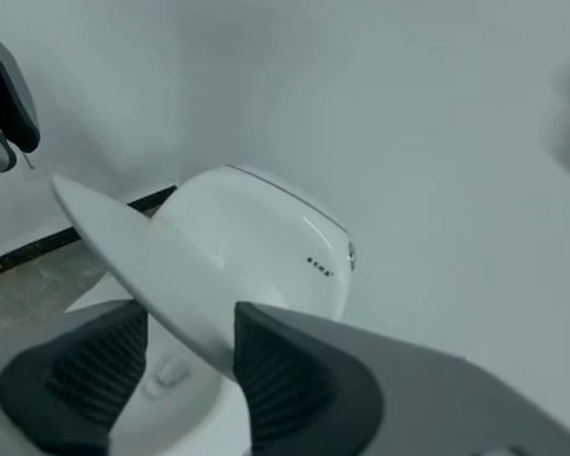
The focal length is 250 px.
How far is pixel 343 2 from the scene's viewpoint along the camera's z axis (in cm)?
43.8

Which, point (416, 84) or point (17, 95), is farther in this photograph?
point (416, 84)

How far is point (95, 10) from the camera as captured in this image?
38.5 cm

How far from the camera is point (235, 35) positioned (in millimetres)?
598

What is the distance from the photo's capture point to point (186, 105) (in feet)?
2.75

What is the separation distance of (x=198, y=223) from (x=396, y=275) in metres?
0.52

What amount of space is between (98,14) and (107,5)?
0.04m

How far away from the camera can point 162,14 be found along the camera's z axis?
1.824 feet

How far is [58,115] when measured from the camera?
0.49m

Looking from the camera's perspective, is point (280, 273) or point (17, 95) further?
point (280, 273)

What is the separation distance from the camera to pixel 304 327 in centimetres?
9.5

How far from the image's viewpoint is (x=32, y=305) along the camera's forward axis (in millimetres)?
591

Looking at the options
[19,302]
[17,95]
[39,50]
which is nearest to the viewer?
[17,95]

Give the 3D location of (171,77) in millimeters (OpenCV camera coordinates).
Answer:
(-388, -558, 751)

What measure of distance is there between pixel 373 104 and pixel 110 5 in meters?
0.75

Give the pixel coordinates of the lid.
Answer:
(138, 255)

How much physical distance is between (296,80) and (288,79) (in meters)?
0.03

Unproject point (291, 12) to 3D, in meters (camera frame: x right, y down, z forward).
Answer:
(0.057, -0.511, 0.496)
